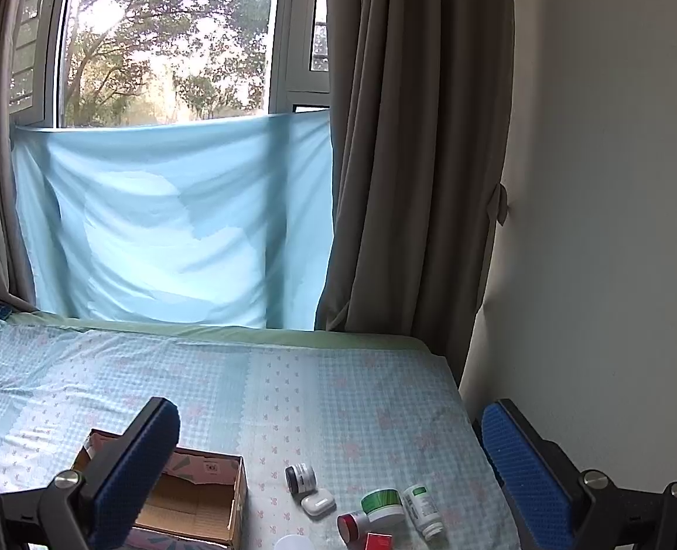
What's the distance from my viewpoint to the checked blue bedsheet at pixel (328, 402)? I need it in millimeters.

Roughly 805 millimeters

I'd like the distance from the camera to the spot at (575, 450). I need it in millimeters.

Roughly 548 millimeters

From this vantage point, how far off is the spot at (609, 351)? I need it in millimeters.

Roughly 514 millimeters

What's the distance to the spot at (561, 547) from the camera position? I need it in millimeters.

Roughly 53 millimeters

